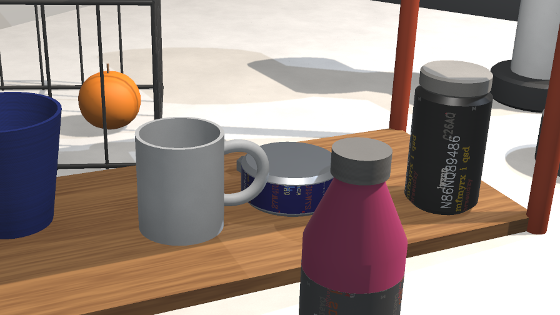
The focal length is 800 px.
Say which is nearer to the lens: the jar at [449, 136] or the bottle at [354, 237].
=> the bottle
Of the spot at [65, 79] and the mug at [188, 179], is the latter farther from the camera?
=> nope
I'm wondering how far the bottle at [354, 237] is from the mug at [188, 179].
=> ~9 inches
